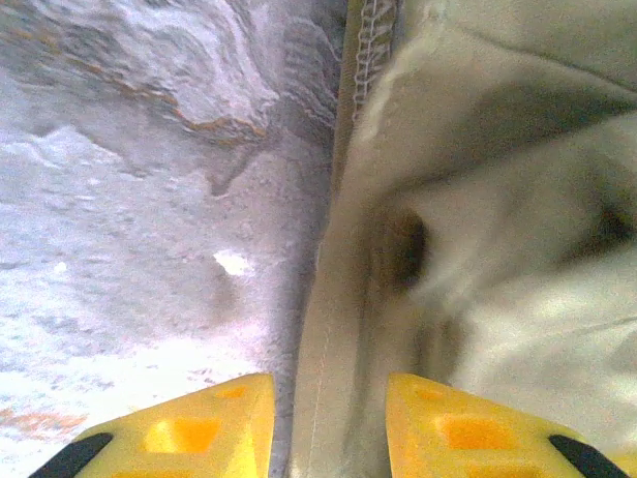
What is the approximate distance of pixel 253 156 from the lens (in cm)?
8.3

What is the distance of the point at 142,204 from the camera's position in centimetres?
7.9

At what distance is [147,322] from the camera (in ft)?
0.303

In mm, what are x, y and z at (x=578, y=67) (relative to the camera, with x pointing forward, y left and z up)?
(94, -61, 40)

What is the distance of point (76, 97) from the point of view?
6.6cm

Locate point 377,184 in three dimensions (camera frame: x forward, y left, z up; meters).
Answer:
(0.098, -0.014, 0.013)

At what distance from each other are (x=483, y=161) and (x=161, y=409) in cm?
9.2

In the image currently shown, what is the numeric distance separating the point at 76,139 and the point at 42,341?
0.045 m

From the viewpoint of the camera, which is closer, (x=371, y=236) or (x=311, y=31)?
(x=311, y=31)

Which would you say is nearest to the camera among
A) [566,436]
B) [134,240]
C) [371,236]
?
[566,436]

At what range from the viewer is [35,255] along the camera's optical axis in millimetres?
76

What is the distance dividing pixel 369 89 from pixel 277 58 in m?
0.021

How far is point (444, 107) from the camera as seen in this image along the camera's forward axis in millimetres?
93

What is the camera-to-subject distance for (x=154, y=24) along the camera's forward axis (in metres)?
0.066

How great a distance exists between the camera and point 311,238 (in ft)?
0.326

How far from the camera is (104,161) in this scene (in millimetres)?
73

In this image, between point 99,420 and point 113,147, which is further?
point 99,420

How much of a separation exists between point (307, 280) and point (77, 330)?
53 mm

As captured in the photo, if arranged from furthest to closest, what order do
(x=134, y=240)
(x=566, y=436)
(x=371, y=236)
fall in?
(x=371, y=236), (x=134, y=240), (x=566, y=436)

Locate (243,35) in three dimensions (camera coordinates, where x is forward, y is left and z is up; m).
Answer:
(0.072, 0.013, 0.036)

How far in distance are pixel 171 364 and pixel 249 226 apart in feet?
0.136

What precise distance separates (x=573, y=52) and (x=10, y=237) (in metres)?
0.123
